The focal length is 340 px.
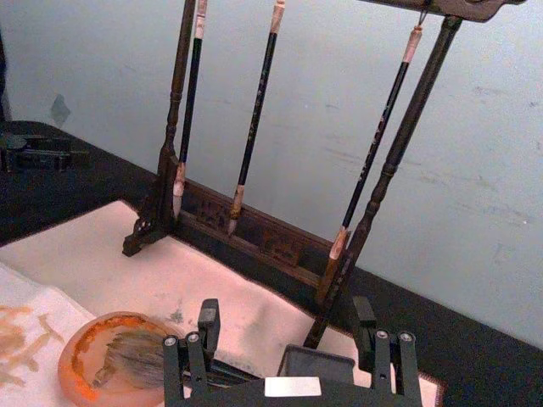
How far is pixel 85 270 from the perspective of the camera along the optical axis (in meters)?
0.40

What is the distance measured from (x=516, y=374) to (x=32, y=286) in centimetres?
55.4

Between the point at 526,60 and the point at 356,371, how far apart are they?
38.4 centimetres

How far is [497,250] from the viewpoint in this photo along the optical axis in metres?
0.43

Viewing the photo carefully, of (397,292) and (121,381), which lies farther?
(397,292)

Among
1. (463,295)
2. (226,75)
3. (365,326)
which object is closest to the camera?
(365,326)

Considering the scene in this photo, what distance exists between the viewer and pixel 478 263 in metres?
0.45

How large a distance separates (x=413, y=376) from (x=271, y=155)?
453 mm

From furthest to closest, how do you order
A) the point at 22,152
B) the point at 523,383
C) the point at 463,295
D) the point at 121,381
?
the point at 463,295
the point at 523,383
the point at 22,152
the point at 121,381

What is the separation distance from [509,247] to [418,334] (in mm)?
164

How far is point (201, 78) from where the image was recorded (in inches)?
22.25

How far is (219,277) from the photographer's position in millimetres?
431

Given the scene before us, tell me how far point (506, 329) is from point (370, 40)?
1.427 feet

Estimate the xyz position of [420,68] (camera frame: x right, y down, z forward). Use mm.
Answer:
(188, -169, 413)

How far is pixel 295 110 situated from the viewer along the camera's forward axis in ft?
1.67

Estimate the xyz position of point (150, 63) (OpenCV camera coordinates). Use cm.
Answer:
(-21.7, -25.7, 60.6)

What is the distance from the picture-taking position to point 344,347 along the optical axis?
37.1cm

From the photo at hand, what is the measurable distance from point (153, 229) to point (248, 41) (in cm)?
31.4

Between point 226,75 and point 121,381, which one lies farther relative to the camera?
point 226,75

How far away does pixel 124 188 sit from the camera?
58.3 centimetres

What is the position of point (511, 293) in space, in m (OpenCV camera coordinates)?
(0.323, 0.121, 0.442)

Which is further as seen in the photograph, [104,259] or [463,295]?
[463,295]

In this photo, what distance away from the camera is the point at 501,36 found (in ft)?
1.21
